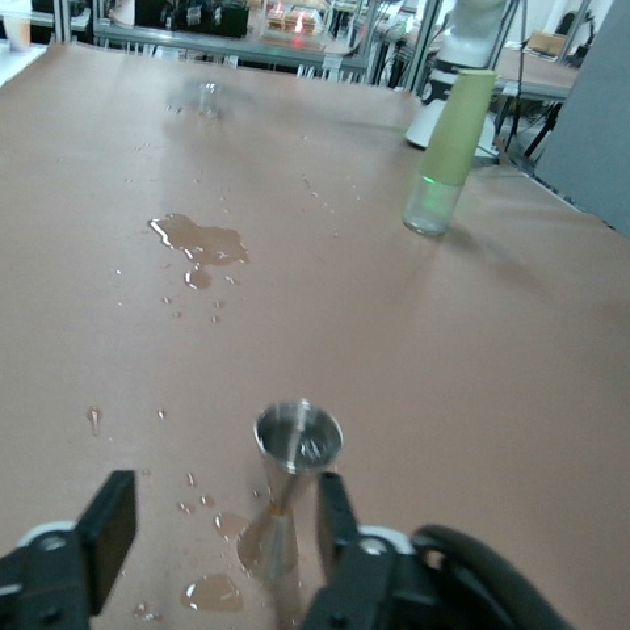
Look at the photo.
width across the tall yellow-green bottle @ column 444, row 151 (millimetres): 69
nearer item, the puddle @ column 201, row 243 vs the metal jigger @ column 295, row 453: metal jigger
the tall yellow-green bottle @ column 444, row 151 measured length (millimetres): 238
